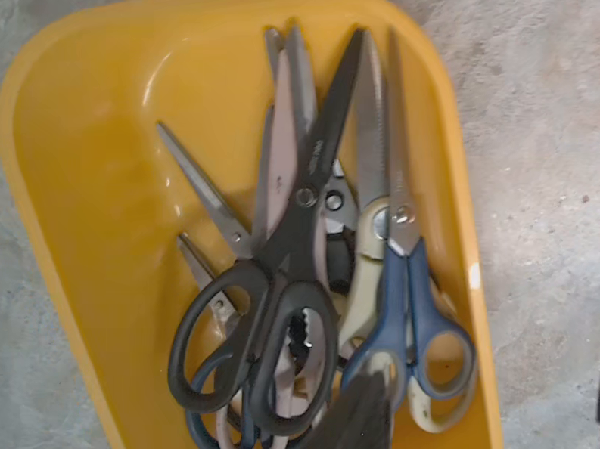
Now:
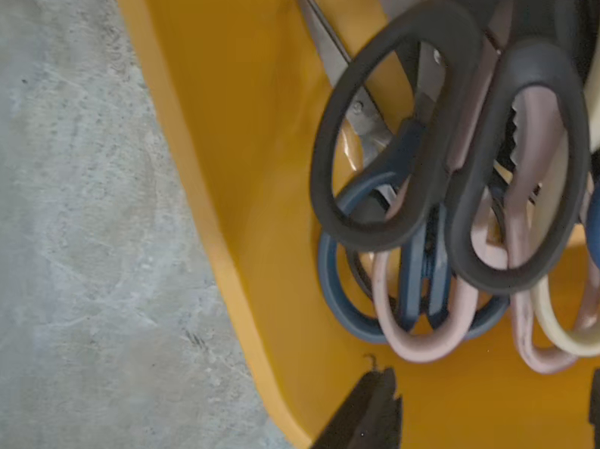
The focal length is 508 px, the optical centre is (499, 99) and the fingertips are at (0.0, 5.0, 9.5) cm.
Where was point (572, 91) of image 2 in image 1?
[325, 310]
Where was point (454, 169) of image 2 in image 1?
[253, 360]
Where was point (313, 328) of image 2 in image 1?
out of view
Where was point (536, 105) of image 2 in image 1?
[311, 315]
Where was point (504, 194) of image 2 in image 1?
[304, 364]
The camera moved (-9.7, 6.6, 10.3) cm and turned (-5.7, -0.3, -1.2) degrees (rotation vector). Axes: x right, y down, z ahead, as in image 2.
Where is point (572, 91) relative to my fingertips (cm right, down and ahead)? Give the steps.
Match in image 1: (325, 310)
Lens distortion: small
Without the rotation = (325, 310) rotated by (5.7, 0.3, 1.2) degrees = (330, 249)
Disparity in x = 330 - 572 = -242 px
Pixels from centre = 330 - 499 = -169 px
Depth = (focal length * move right - pixels from centre * move ahead) / disparity = (508 * (-9.7) - (-169) * 10.3) / (-242) = (-4927.6 - (-1740.7)) / (-242) = -3186.9 / (-242) = 13.2 cm
Right of the camera = (x - centre x) * depth / focal length = (572 - 499) * 13.2 / 508 = 1.9 cm
Down from the camera = (y - centre y) * depth / focal length = (91 - 99) * 13.2 / 508 = -0.2 cm
From the fingertips = (right, down, depth) - fingertips = (1.9, -0.2, 13.2) - (0.0, 5.0, 9.5) = (1.9, -5.2, 3.7) cm
Between the fingers? no
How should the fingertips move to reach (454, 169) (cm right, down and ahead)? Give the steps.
Match in image 1: (253, 360)
Lens distortion: small
Without the rotation = (253, 360) rotated by (5.7, 0.3, 1.2) degrees = (262, 294)
Disparity in x = 262 - 454 = -192 px
Pixels from centre = 262 - 499 = -237 px
Depth = (focal length * move right - pixels from centre * move ahead) / disparity = (508 * (-9.7) - (-237) * 10.3) / (-192) = (-4927.6 - (-2441.1)) / (-192) = -2486.5 / (-192) = 13.0 cm
Right of the camera = (x - centre x) * depth / focal length = (454 - 499) * 13.0 / 508 = -1.2 cm
Down from the camera = (y - centre y) * depth / focal length = (169 - 99) * 13.0 / 508 = 1.8 cm
From the fingertips = (right, down, depth) - fingertips = (-1.2, 1.8, 13.0) - (0.0, 5.0, 9.5) = (-1.2, -3.2, 3.5) cm
Between the fingers? no
